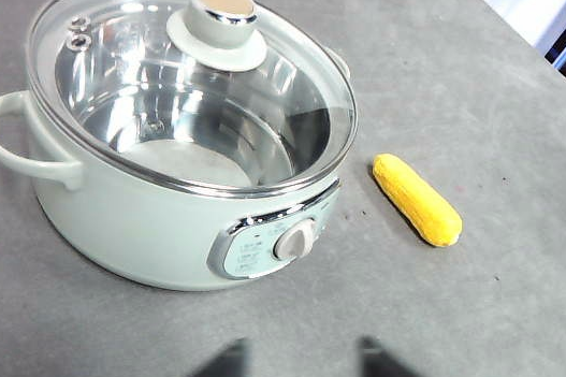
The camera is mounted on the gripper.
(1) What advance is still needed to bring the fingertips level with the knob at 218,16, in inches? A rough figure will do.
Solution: 9 in along the approach axis.
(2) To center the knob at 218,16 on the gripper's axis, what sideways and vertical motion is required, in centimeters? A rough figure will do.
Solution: It's 5 cm left and 11 cm up in the gripper's frame.
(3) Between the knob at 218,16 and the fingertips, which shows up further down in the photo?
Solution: In the photo, the fingertips appear further down.
